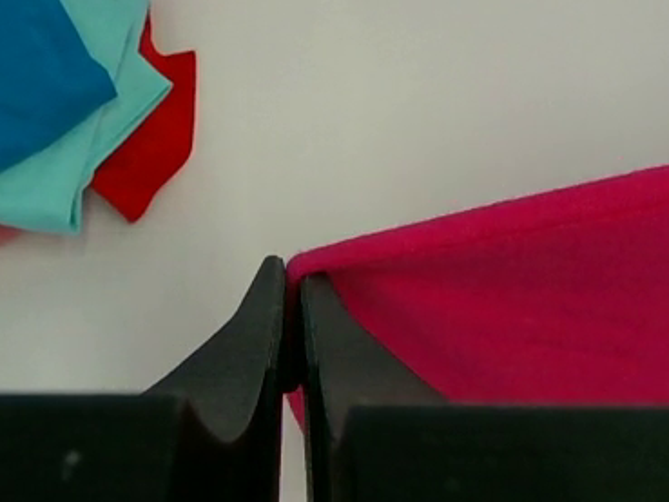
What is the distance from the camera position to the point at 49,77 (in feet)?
1.45

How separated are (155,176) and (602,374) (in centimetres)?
41.2

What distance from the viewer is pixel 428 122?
1.796 feet

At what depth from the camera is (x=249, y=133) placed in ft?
1.81

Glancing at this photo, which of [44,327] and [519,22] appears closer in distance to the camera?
[44,327]

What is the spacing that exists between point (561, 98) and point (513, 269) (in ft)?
1.44

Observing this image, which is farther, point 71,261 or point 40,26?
point 71,261

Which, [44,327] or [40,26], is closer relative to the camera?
[40,26]

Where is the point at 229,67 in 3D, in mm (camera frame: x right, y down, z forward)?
(-87, -151, 574)

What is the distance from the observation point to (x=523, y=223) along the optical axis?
138 millimetres

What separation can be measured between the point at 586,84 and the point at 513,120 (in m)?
0.07

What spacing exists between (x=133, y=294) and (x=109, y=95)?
143 mm

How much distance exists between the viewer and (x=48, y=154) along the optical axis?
18.07 inches

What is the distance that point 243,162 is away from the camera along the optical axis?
1.781 ft

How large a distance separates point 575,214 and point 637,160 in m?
0.43

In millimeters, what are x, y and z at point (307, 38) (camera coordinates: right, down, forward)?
(-23, -176, 580)

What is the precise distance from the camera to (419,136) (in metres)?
0.54

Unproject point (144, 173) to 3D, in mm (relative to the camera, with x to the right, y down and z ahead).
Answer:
(-138, -57, 508)

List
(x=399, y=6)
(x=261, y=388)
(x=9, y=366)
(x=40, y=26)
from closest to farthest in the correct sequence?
(x=261, y=388) < (x=40, y=26) < (x=9, y=366) < (x=399, y=6)

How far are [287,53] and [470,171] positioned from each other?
18.0 centimetres

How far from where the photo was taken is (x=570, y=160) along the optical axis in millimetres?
531

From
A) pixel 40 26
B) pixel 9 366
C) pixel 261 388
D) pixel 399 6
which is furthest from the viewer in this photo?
pixel 399 6

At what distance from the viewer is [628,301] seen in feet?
0.52
